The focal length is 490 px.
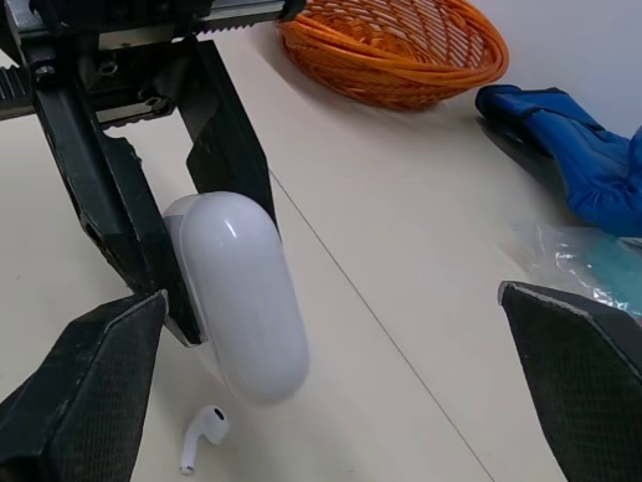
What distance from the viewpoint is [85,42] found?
0.378 feet

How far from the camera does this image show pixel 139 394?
86mm

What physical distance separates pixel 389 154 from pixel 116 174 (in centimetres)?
35.4

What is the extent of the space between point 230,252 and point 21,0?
0.252 feet

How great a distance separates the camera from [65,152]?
0.112 metres

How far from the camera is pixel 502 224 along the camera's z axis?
1.412 feet

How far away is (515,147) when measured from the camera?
54.2 centimetres

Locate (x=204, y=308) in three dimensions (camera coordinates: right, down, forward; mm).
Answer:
(-27, 15, 109)

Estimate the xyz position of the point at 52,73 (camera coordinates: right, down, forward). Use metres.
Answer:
(-0.064, -0.040, 0.114)

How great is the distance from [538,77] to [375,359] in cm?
45.2

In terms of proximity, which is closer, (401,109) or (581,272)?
(581,272)

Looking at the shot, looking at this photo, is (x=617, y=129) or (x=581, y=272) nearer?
(x=581, y=272)

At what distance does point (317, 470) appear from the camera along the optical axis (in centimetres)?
22.5

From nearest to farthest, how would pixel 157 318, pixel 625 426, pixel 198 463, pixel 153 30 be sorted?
1. pixel 625 426
2. pixel 157 318
3. pixel 153 30
4. pixel 198 463

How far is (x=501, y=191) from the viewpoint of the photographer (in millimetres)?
469

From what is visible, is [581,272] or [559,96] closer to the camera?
[581,272]

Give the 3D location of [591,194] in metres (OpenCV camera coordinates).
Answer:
(0.214, -0.036, 0.393)

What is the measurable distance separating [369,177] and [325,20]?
25.0cm

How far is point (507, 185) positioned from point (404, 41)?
224 millimetres

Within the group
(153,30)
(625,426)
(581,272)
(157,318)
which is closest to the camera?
(625,426)

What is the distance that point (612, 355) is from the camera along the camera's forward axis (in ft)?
0.229

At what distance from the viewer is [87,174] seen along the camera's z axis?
112 millimetres

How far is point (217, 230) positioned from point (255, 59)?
40.5 centimetres
